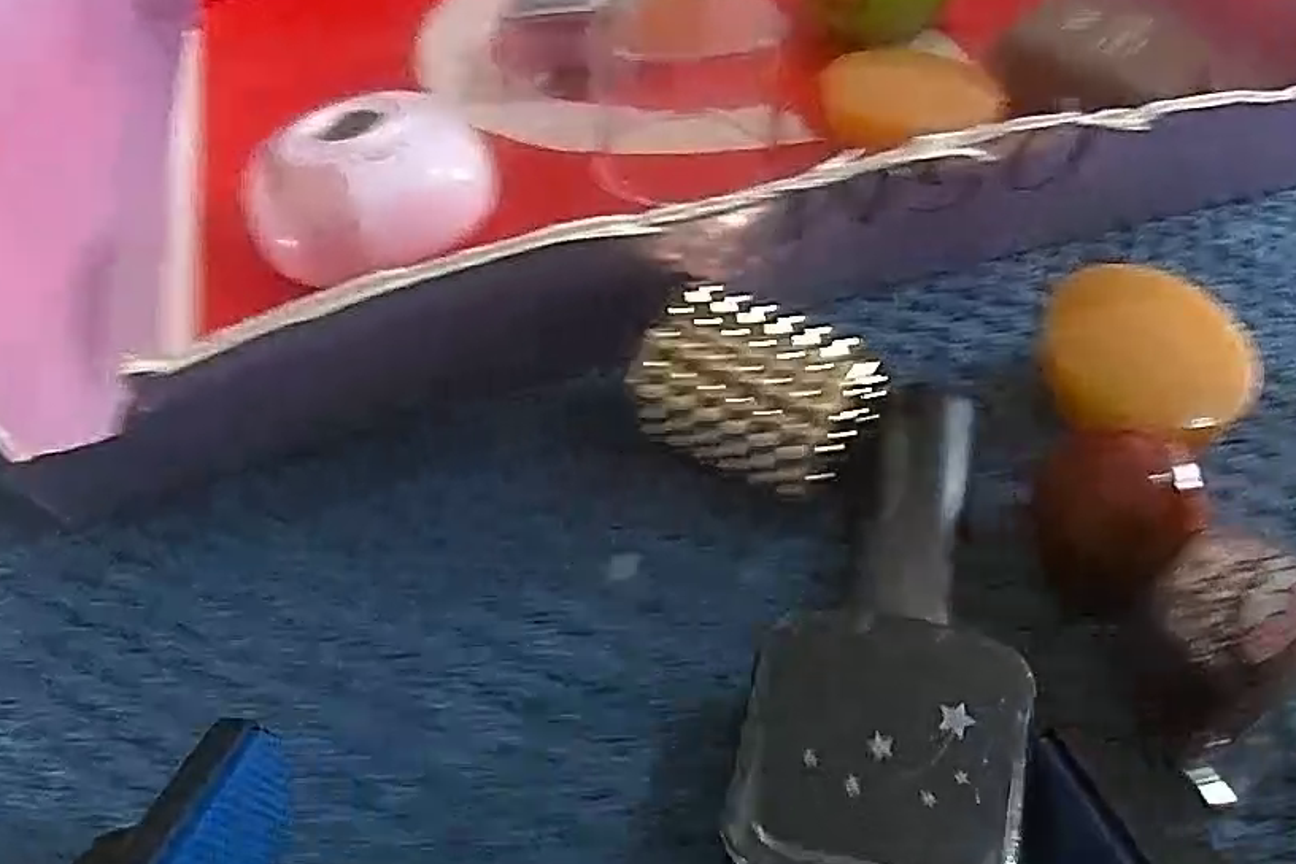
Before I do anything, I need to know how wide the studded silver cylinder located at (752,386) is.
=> Maybe 3.5 centimetres.
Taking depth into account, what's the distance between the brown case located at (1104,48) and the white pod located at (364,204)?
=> The distance is about 16.4 centimetres.
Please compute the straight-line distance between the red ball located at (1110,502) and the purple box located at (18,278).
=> About 18.2 centimetres apart.
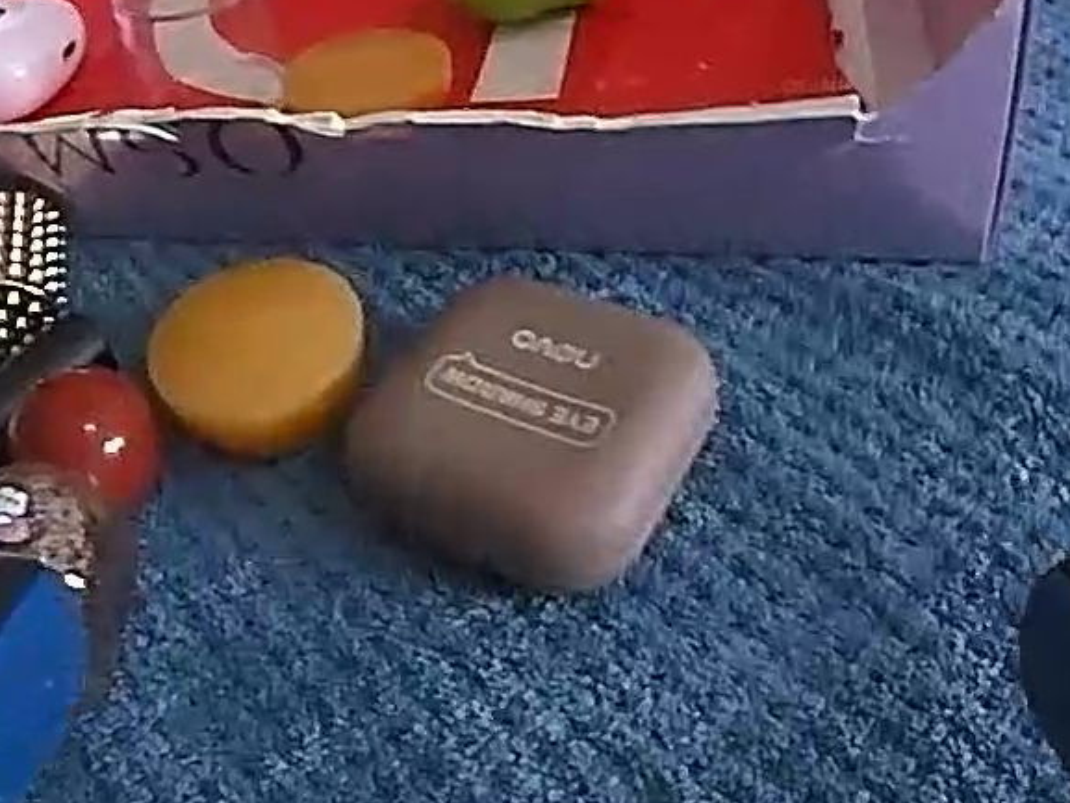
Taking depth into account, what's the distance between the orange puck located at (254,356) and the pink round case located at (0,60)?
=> The distance is about 13.1 centimetres.
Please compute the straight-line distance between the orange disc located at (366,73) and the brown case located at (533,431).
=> About 10.8 centimetres apart.
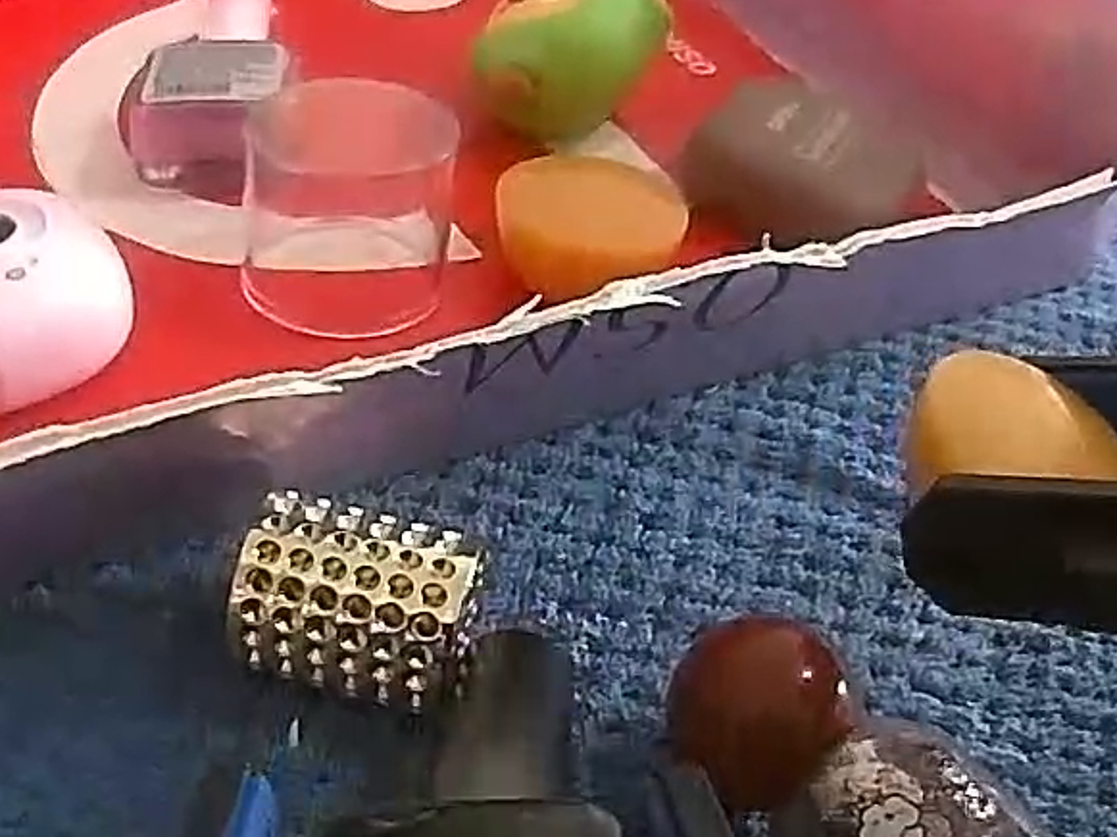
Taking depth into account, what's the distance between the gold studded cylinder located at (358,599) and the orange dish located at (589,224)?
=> The distance is about 9.7 centimetres.
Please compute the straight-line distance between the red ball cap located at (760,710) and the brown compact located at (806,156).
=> About 14.0 centimetres apart.
